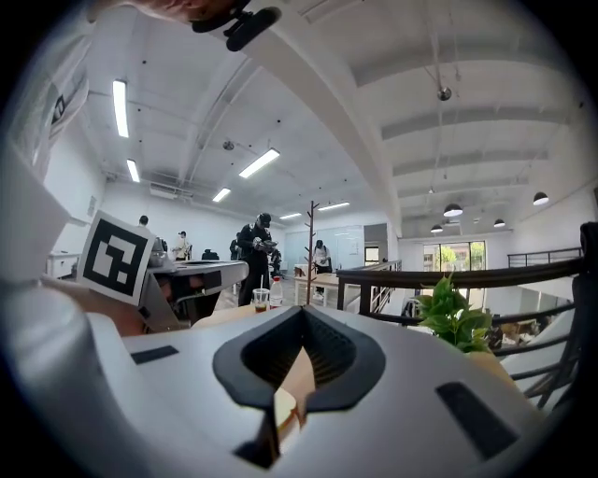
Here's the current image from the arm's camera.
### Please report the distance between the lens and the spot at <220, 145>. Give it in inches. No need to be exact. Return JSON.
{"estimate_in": 113}

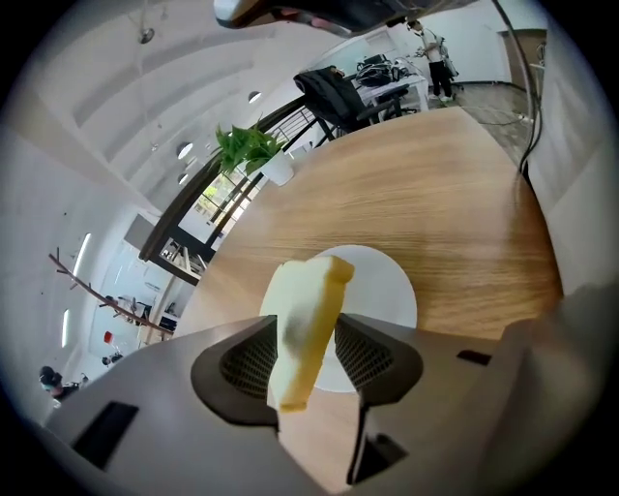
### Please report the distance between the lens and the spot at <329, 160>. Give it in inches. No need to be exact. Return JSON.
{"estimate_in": 16}

